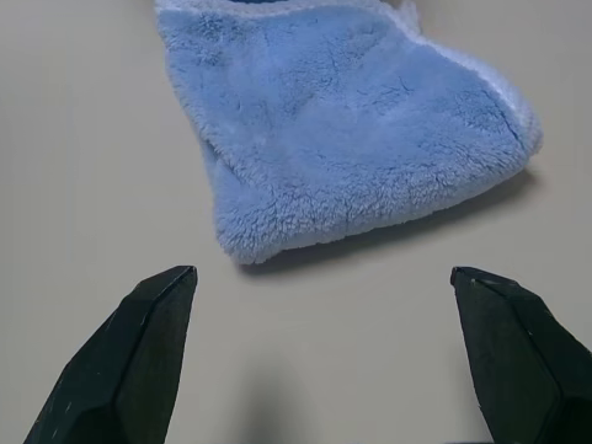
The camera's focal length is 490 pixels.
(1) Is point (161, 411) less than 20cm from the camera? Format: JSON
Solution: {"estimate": true}
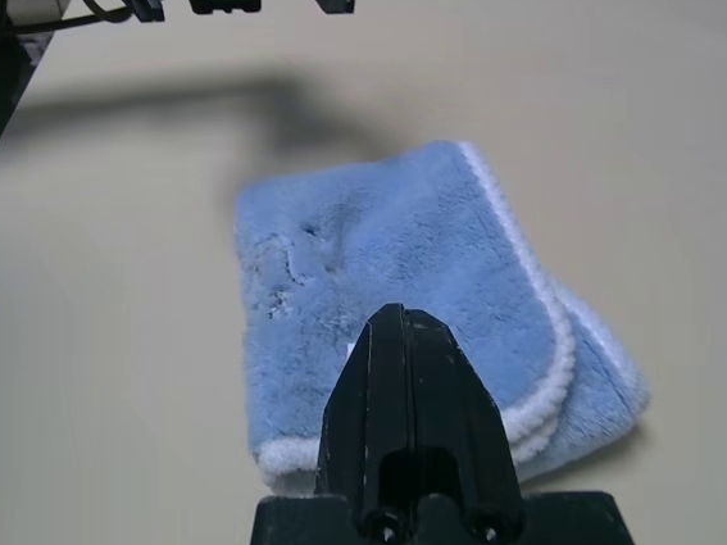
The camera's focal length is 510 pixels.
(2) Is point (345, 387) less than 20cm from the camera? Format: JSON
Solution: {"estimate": true}
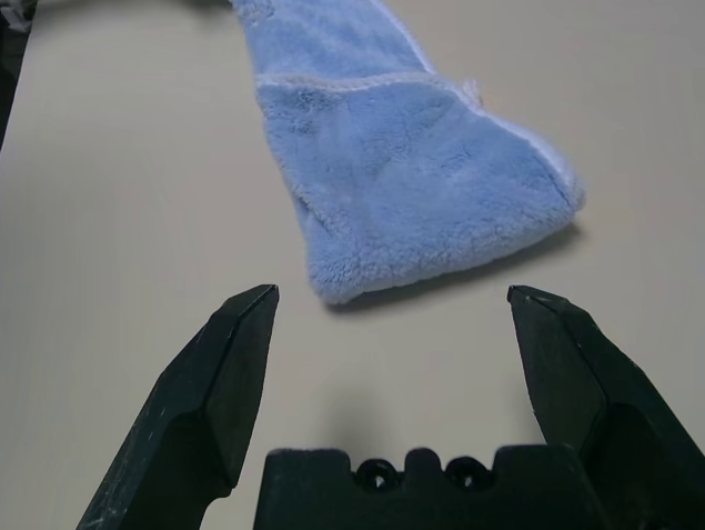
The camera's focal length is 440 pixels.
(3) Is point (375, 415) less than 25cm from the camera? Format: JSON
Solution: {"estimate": true}
